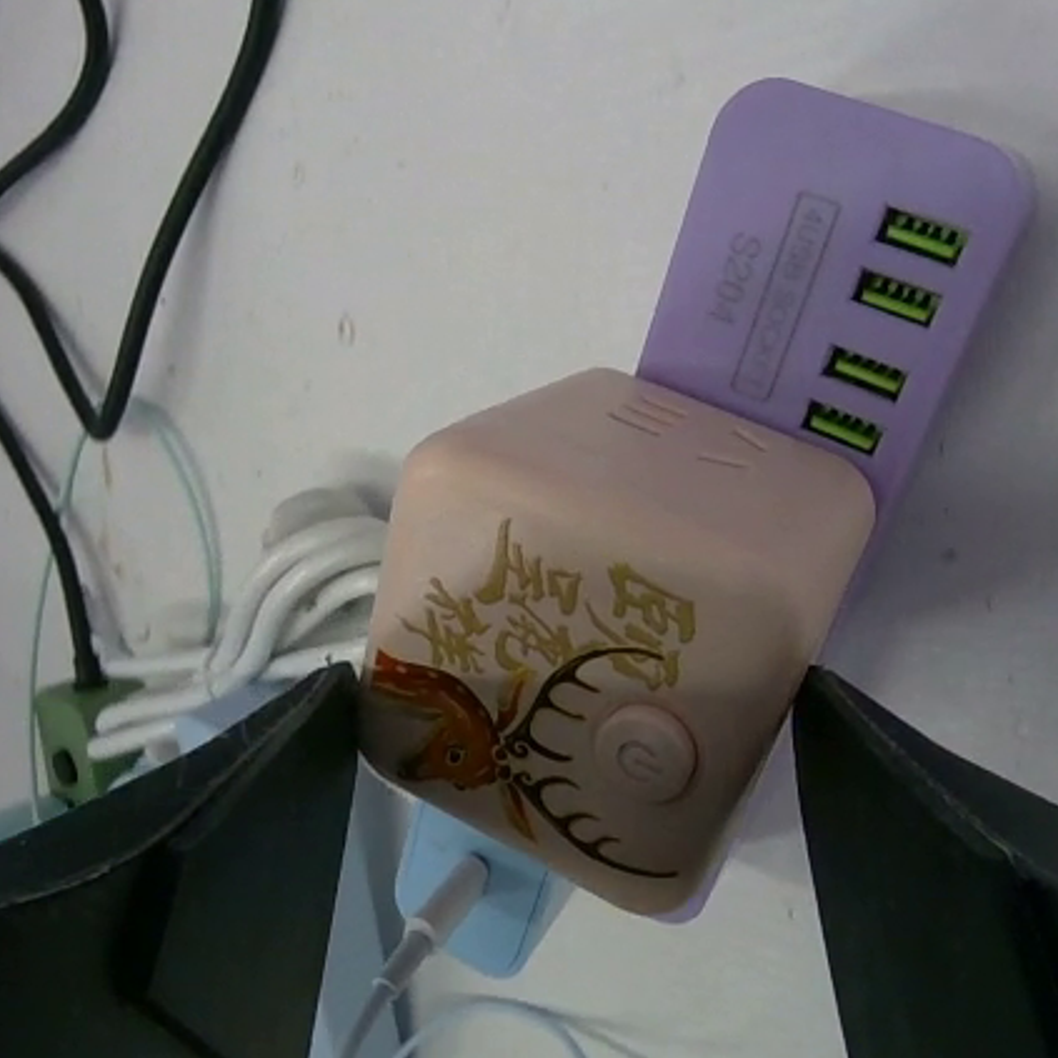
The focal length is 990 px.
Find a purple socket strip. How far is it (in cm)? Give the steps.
Location: (844, 258)
Opposite edges: (688, 209), (969, 339)
Span in pixels = sqrt((969 - 688)^2 + (339 - 209)^2) = 310 px
Real span: about 4.8 cm
Depth = focal length * real span / span in pixels = 990 * 4.8 / 310 = 15.3 cm
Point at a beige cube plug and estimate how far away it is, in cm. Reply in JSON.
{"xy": [619, 661], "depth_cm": 12.0}
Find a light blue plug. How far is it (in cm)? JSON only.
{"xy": [481, 896], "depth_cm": 16.7}
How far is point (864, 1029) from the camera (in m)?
0.111
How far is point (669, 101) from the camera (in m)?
0.202
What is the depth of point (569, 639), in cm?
12.1
